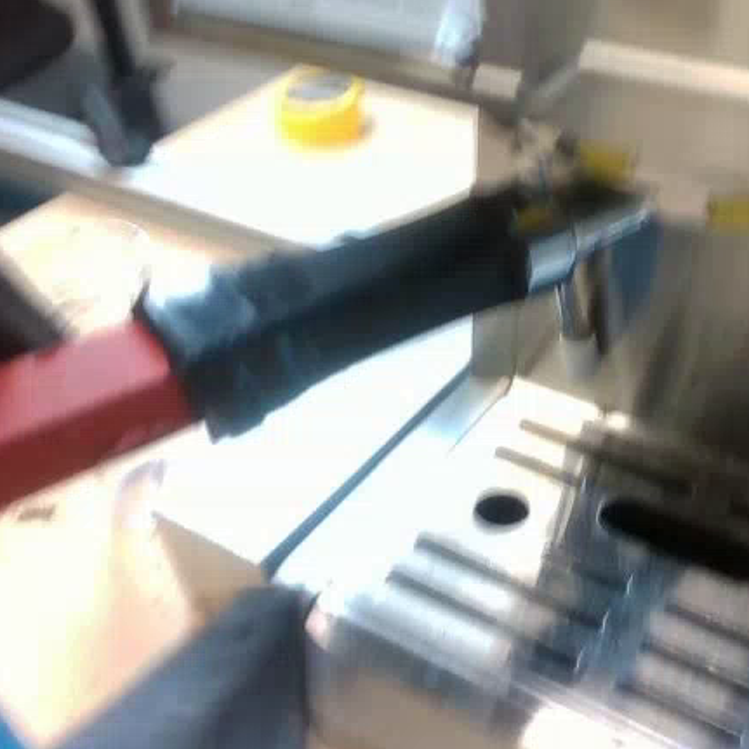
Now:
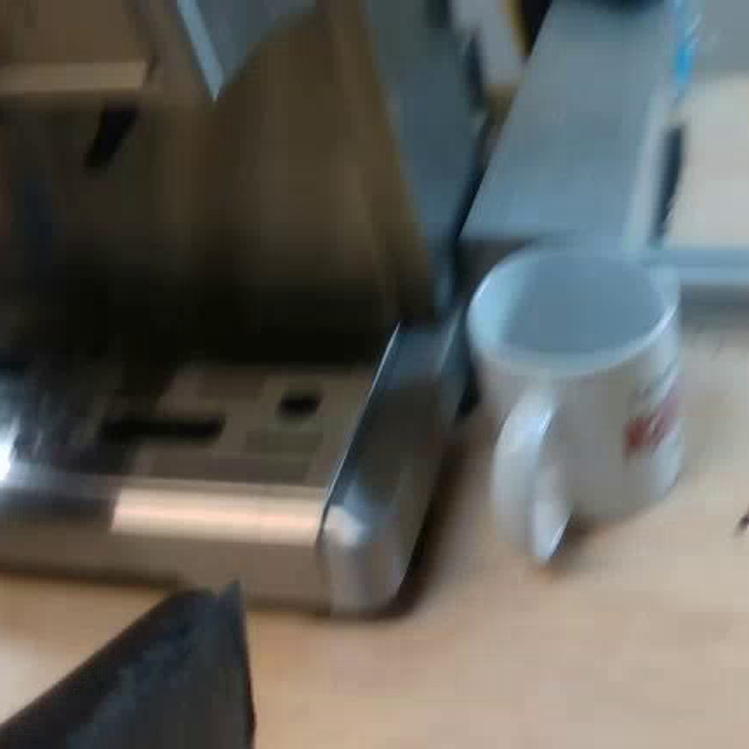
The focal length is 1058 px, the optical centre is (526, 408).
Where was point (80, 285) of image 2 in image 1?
out of view
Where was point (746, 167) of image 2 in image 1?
out of view
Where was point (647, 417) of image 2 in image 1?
out of view
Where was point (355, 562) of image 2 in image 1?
out of view
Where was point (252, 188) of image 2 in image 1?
out of view
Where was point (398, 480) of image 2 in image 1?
out of view
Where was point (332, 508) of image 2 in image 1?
out of view
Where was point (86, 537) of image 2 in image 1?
out of view
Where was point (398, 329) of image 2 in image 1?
out of view
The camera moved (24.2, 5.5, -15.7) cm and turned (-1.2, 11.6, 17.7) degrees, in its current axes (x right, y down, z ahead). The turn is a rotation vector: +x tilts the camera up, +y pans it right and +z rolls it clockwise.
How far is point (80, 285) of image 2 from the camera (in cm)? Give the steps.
Match in image 1: out of view, so can't triangulate
Depth ≈ 51.1 cm
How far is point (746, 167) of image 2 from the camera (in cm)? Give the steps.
Match in image 1: out of view, so can't triangulate
Depth ≈ 63.7 cm
